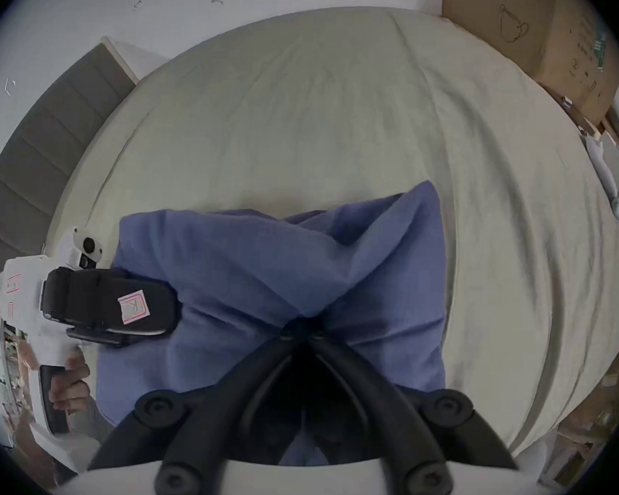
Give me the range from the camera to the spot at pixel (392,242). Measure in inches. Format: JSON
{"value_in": 4.0}
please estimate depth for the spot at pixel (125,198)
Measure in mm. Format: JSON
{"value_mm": 196}
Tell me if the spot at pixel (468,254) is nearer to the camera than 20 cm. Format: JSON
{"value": true}
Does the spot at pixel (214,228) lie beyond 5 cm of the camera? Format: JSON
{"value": true}
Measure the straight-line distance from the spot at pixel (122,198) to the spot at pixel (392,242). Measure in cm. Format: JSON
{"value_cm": 31.5}
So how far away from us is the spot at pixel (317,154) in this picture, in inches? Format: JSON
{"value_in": 6.1}
